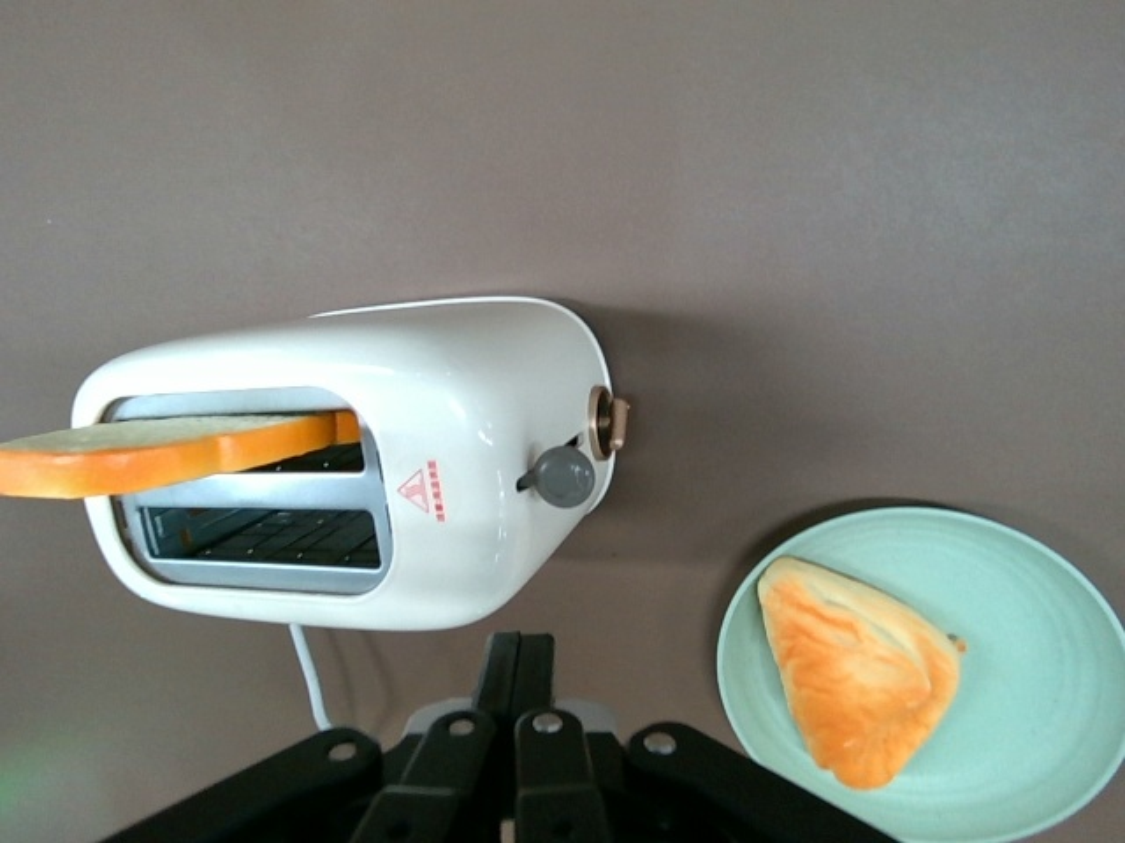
1. Check whether the width of the grey toaster button at <563, 476> is under 1 cm.
no
2. What is the true 3D distance from the cream-white toaster at <354, 464> to the grey toaster button at <563, 476>? Use cm. Digits only.
8.9
3. Depth reading at the grey toaster button at <563, 476>? Use cm. Digits only.
25.6
4. Which is farther out, the pale green plate at <1055, 599> or the cream-white toaster at <354, 464>?
pale green plate
5. Where along the depth axis is the orange pastry at <862, 675>, counting from the camera? Use cm. Digits only.
33.5
